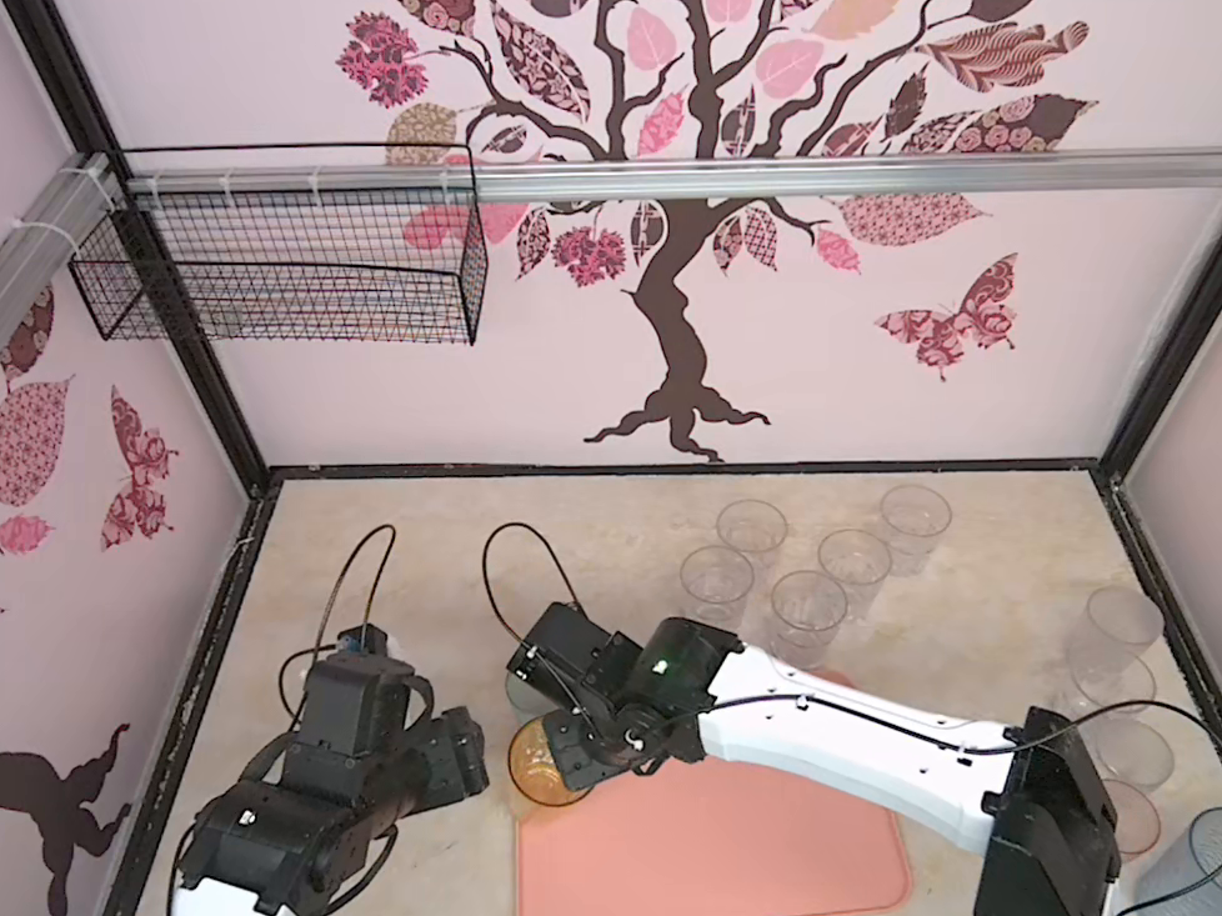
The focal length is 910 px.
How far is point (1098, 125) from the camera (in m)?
0.93
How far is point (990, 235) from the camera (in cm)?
103.2
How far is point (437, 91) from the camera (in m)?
0.88
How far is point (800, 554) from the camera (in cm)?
113.7
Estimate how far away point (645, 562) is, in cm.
113.3
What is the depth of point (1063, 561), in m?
1.14
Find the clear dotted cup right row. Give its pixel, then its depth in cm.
(1127, 615), 100.7 cm
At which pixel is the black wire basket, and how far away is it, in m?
(193, 243), 0.958 m
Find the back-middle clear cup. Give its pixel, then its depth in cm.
(857, 560), 109.1 cm
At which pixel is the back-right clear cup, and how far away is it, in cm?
(912, 515), 112.7 cm
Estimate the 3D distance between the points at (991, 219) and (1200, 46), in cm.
23.5
